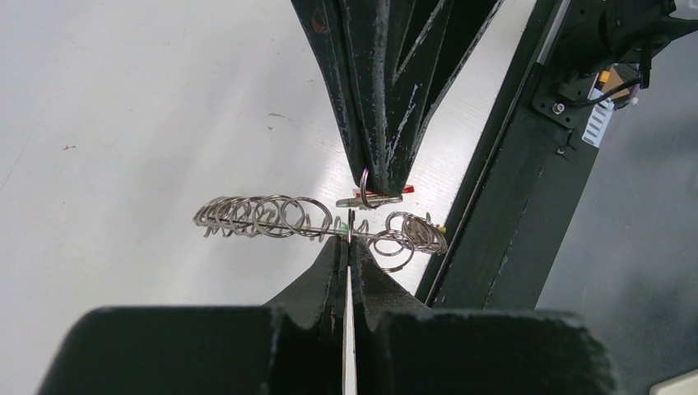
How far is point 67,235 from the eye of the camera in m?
0.365

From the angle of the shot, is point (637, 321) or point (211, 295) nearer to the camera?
point (211, 295)

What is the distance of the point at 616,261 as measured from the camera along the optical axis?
1.550 ft

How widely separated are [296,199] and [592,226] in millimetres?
386

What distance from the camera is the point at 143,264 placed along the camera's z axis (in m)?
0.377

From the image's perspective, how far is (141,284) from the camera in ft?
1.234

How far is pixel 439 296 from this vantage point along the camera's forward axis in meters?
0.432

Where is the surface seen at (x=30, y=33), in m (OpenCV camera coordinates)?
(-0.331, -0.171, 0.362)

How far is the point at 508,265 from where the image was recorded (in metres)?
0.445

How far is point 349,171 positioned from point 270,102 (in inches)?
4.64

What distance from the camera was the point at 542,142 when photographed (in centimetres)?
45.6

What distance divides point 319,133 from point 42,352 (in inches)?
14.39

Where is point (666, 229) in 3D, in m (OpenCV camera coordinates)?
(0.431, 0.040, 0.486)

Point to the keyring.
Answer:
(255,218)

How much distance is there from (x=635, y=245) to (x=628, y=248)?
0.49 inches

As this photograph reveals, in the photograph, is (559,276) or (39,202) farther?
(559,276)

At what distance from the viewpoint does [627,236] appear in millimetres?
476

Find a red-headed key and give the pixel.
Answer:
[408, 189]

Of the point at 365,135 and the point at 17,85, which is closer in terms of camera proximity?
the point at 365,135
